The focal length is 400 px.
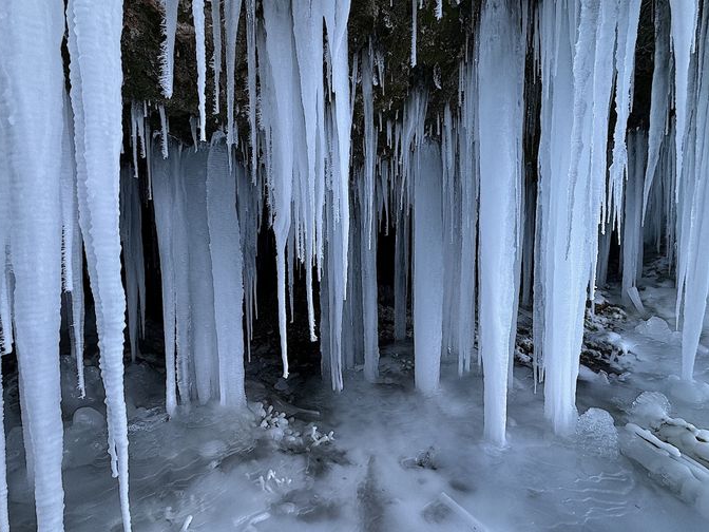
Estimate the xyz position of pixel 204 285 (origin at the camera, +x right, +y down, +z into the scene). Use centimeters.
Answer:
(-154, 20, 424)

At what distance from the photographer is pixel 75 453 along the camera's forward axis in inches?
143

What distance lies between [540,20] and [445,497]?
3383 mm

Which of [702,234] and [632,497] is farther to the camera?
[702,234]

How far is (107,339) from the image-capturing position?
127cm

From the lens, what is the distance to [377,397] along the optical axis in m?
4.93

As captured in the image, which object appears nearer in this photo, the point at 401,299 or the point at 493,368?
the point at 493,368

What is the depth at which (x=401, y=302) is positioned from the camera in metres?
7.67

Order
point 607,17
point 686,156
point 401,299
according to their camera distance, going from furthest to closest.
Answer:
point 401,299, point 686,156, point 607,17

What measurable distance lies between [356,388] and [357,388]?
1 centimetres

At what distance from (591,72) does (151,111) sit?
321 cm

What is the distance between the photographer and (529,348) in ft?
21.4

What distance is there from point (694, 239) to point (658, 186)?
5.47 m

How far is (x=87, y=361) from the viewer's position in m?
6.08

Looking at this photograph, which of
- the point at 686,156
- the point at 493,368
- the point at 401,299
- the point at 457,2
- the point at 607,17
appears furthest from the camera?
the point at 401,299

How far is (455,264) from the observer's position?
5580mm

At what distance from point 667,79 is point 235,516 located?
4702 millimetres

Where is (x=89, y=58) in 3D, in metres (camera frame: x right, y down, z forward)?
(-0.80, -0.62, 1.26)

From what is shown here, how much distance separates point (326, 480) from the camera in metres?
3.24

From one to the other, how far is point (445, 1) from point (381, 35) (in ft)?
1.51

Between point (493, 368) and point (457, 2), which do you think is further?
point (493, 368)

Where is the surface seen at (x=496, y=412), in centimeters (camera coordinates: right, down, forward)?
(121, 124, 339)

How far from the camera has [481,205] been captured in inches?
128
